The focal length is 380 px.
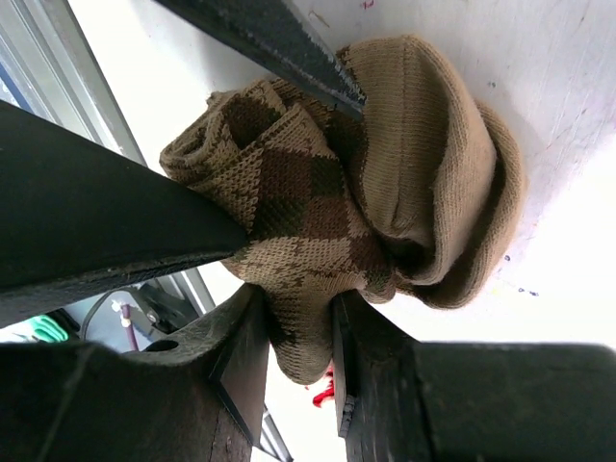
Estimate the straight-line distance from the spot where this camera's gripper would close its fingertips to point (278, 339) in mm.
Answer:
31

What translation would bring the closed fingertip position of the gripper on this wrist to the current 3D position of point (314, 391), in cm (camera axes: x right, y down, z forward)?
(0.4, 10.7, 14.4)

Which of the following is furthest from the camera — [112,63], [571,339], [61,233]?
[112,63]

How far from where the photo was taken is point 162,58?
0.458 ft

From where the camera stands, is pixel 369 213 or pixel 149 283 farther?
pixel 149 283

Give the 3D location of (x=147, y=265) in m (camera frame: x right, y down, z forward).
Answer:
(-0.033, 0.007, 0.075)

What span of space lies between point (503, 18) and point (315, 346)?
4.05 inches

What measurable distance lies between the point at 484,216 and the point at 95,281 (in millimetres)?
88

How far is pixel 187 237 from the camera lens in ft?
0.280

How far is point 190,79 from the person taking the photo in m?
0.140

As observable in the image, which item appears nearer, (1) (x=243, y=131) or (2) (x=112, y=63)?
(1) (x=243, y=131)

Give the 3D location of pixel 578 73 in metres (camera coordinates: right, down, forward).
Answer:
(0.057, -0.034, 0.082)

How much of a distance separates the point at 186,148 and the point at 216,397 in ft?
0.212

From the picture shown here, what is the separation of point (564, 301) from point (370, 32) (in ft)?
0.341

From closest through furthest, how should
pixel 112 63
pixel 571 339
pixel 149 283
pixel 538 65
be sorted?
pixel 538 65 → pixel 571 339 → pixel 112 63 → pixel 149 283

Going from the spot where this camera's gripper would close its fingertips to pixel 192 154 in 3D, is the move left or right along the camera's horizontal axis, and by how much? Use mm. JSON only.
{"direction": "left", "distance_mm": 26}

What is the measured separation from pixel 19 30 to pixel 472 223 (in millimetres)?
207

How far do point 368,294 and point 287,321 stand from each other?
2.8 cm

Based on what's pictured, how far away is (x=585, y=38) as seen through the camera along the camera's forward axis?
0.077 meters

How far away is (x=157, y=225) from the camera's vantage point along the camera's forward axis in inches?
3.20

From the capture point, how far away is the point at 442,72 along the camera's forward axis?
0.083m

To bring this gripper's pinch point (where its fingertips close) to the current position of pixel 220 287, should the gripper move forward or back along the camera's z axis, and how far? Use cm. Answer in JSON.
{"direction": "forward", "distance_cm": 10.3}

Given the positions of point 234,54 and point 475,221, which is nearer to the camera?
point 475,221

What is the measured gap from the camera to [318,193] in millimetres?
105

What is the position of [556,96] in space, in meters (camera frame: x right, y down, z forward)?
(0.056, -0.031, 0.086)

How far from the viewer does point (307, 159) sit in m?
0.103

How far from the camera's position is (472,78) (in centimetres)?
9.3
